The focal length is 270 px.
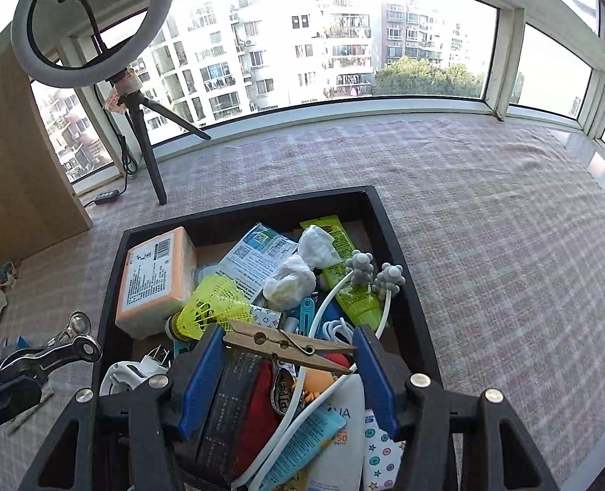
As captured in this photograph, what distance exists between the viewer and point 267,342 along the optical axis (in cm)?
10.7

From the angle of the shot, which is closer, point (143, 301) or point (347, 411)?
point (347, 411)

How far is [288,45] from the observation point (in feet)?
1.304

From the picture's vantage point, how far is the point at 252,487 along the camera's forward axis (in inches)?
5.31

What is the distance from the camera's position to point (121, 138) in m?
0.335

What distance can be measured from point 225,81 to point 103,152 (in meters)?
0.300

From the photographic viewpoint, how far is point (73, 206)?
1.138 ft

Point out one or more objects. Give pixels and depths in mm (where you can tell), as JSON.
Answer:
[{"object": "black tray", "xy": [393, 247], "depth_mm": 249}, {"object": "white cable", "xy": [335, 328]}, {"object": "wooden clothespin", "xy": [287, 346], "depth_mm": 109}, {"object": "orange tissue pack", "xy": [156, 273], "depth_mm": 242}, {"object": "yellow shuttlecock", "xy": [209, 308], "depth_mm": 218}]

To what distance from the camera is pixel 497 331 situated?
22.9cm

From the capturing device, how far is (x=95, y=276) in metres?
0.318

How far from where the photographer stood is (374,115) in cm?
50.0

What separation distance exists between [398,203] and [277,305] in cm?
22.1

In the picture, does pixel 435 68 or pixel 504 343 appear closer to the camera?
pixel 504 343

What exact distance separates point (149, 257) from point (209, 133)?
0.318m

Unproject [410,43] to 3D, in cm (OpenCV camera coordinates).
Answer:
(23.0, -42.5, 41.2)

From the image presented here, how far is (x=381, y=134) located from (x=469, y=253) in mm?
275

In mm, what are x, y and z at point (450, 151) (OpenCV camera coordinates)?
(271, -173, 417)

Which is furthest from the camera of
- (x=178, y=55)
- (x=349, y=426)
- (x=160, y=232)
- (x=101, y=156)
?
(x=101, y=156)
